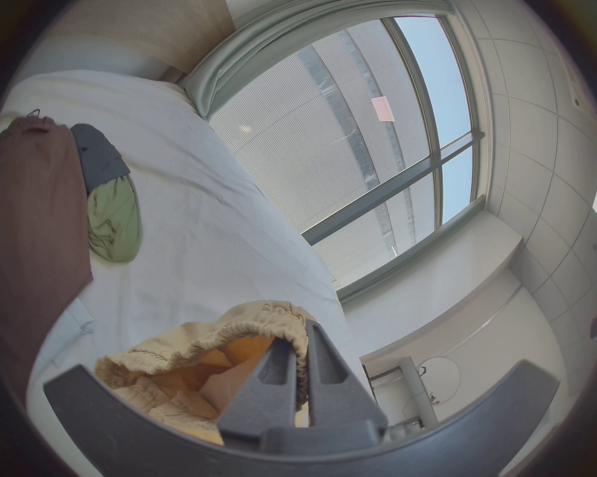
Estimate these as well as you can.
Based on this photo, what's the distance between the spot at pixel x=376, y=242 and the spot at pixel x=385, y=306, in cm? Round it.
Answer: 81
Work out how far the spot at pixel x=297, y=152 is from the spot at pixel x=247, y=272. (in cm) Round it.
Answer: 104
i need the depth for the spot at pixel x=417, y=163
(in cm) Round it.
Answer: 134
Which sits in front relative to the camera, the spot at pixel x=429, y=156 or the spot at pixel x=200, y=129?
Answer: spot at pixel x=200, y=129
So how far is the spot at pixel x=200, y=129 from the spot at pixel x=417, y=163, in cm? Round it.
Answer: 187
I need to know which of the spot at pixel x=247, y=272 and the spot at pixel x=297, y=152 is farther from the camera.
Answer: spot at pixel x=297, y=152
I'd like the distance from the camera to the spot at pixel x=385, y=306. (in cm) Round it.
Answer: 177
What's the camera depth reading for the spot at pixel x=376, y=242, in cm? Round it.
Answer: 177
